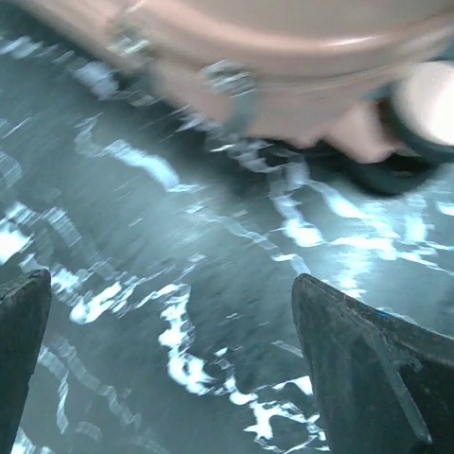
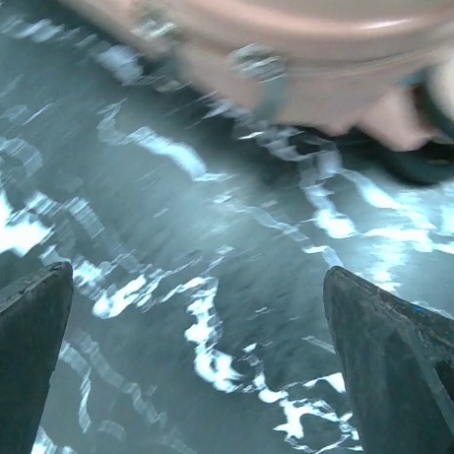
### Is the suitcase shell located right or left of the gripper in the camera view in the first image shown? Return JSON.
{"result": "right"}

